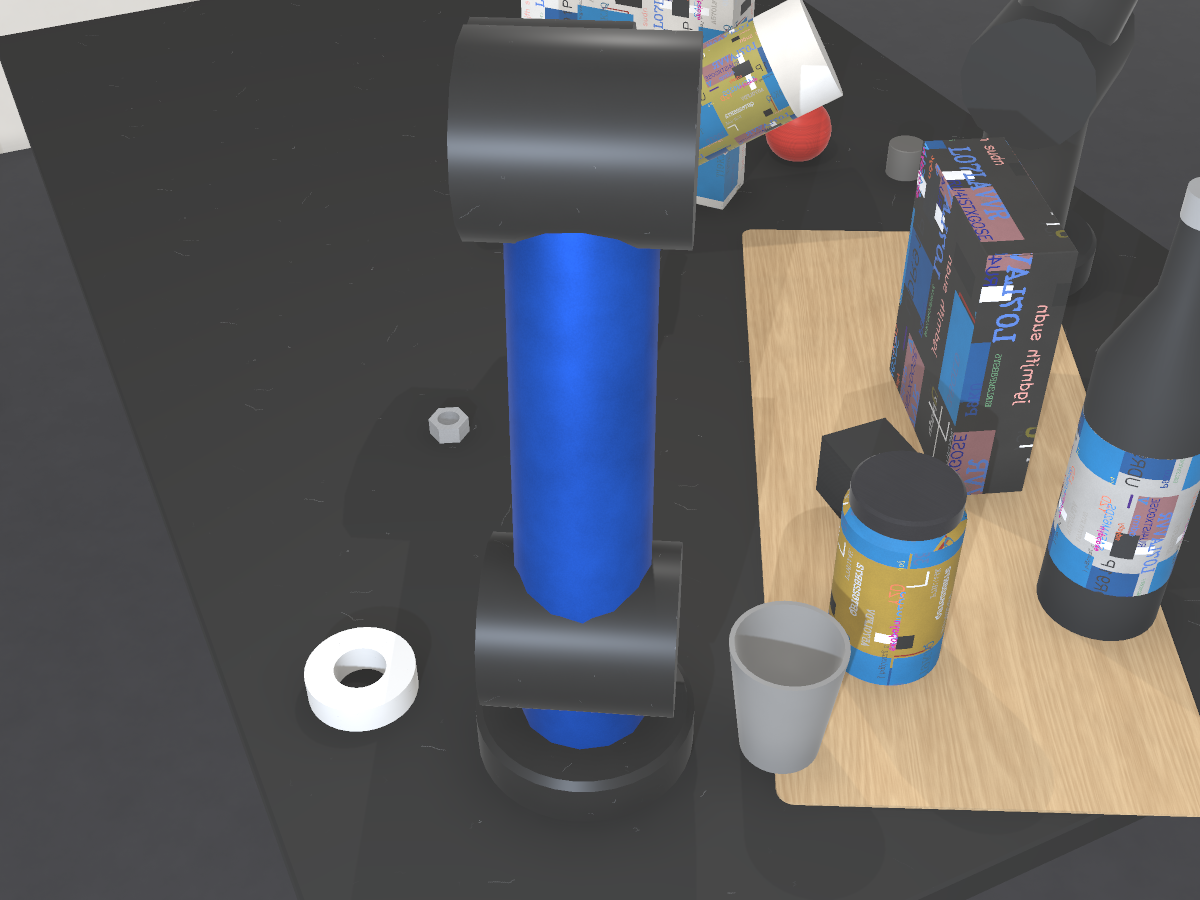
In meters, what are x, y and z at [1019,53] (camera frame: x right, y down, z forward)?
(0.314, -0.297, 1.084)

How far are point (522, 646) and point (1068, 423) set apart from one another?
1.721ft

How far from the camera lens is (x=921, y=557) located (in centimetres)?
81.2

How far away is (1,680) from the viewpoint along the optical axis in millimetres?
1929

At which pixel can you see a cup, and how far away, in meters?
[785, 658], 0.847 meters

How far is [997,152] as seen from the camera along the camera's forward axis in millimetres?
995

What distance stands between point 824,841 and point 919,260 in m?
0.435

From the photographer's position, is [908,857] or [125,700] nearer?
[908,857]

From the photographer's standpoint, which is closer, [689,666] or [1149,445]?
[1149,445]

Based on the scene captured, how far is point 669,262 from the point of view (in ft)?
4.146

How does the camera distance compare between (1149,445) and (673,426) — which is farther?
(673,426)

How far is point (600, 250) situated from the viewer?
25.39 inches

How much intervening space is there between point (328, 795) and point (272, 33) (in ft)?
3.516

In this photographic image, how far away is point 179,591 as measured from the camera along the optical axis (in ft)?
6.738

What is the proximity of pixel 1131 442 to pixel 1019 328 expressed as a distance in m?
0.138

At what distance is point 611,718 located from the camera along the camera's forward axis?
80.0cm

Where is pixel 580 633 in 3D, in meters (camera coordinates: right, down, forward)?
(-0.010, 0.095, 0.753)

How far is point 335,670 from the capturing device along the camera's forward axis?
0.886m
